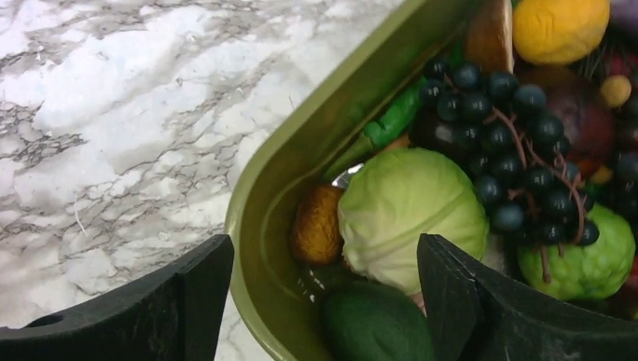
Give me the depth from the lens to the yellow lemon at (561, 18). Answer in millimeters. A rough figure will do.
261 mm.

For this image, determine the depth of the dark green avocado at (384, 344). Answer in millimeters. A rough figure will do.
215 mm.

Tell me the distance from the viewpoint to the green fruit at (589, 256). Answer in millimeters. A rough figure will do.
236 mm.

